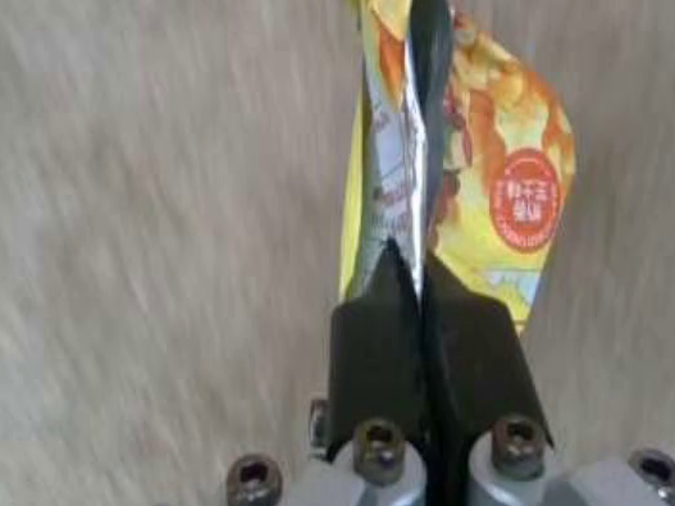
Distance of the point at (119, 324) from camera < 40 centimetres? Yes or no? yes
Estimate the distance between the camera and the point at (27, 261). 19.7 centimetres
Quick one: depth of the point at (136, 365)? 18.2 centimetres
